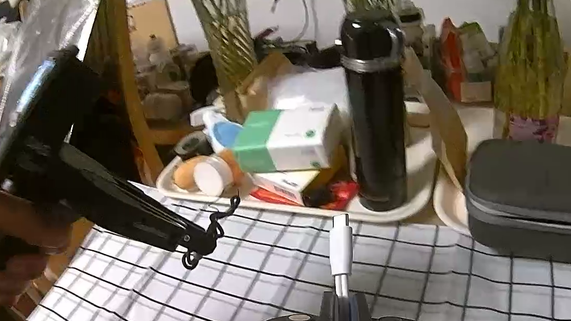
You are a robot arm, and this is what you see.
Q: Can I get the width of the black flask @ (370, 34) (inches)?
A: I'd put it at 2.2 inches.
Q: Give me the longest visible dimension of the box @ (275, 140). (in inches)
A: Estimated 5.5 inches.
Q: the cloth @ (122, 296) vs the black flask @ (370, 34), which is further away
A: Probably the cloth.
